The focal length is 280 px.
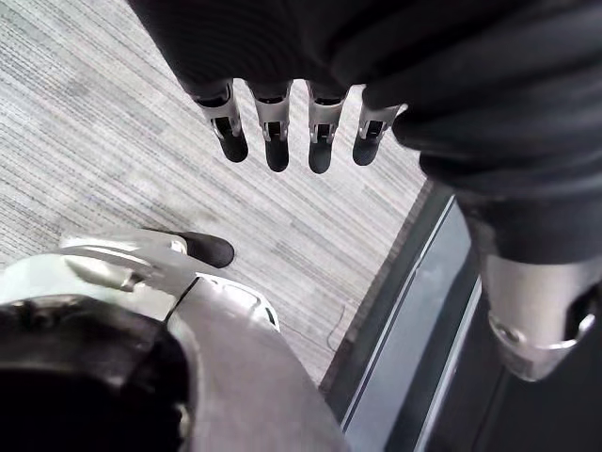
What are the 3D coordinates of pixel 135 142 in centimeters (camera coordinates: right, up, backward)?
(-31.5, 16.6, -52.3)

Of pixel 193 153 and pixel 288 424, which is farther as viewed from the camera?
pixel 193 153

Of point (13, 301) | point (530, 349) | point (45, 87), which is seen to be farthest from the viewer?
point (45, 87)

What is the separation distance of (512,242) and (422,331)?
565 millimetres

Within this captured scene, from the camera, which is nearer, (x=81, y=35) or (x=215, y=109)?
(x=215, y=109)

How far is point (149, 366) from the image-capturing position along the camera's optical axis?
0.333 feet

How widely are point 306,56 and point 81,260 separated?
162 millimetres

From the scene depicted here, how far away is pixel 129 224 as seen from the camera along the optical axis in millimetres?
514

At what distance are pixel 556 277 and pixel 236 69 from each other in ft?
0.32

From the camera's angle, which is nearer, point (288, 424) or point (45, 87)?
point (288, 424)

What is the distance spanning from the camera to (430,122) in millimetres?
60

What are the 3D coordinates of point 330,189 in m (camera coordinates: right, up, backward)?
(0.049, 0.103, -0.663)

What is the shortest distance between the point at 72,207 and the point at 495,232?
60.8 centimetres

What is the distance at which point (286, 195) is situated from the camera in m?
0.62

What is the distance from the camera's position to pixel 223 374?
10.7cm

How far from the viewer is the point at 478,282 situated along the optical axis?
0.63 metres

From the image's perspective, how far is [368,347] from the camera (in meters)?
0.56

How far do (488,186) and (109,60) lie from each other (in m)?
0.67

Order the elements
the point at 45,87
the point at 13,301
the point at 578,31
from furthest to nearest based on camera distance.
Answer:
the point at 45,87, the point at 13,301, the point at 578,31

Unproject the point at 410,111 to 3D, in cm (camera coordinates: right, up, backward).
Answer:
(2.3, 2.8, -6.5)

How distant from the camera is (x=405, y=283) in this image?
0.57 metres

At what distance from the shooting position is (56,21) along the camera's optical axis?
1.592ft
